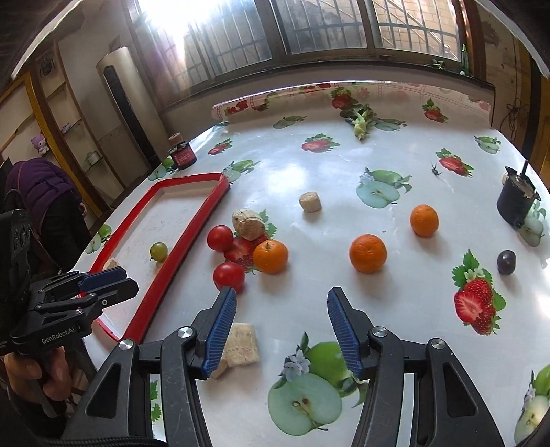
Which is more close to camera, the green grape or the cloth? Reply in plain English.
Looking at the green grape and the cloth, what sits nearer the lens is the cloth.
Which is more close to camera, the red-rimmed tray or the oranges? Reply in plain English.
Looking at the red-rimmed tray and the oranges, what sits nearer the lens is the oranges.
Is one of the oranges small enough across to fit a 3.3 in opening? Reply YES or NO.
YES
